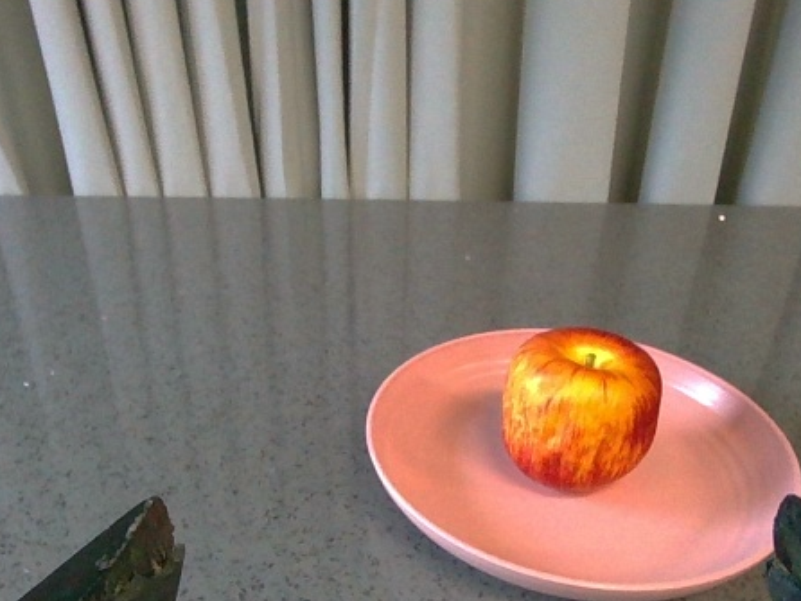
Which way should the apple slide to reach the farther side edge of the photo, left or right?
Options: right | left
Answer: left
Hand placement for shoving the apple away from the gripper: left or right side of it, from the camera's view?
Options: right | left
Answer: left
